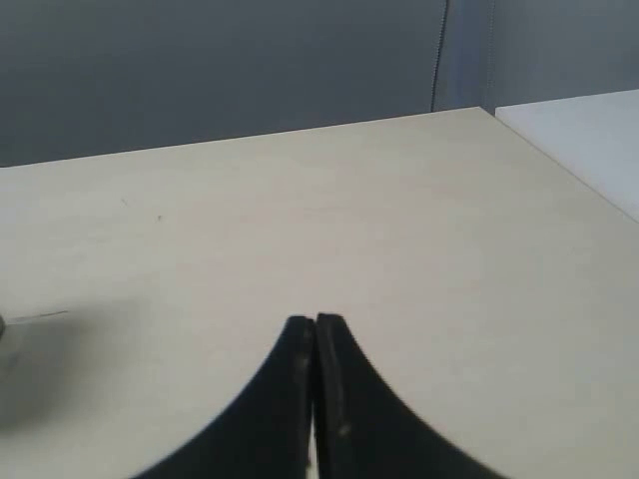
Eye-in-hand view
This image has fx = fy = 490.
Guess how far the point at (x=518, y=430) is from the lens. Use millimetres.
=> Approx. 292 mm
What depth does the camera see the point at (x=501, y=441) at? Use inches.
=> Approx. 11.3 in
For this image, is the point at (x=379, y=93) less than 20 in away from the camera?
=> Nope
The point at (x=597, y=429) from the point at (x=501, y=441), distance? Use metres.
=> Approx. 0.057 m
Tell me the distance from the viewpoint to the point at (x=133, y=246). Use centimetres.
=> Approx. 46.3 cm
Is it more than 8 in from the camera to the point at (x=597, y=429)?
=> Yep
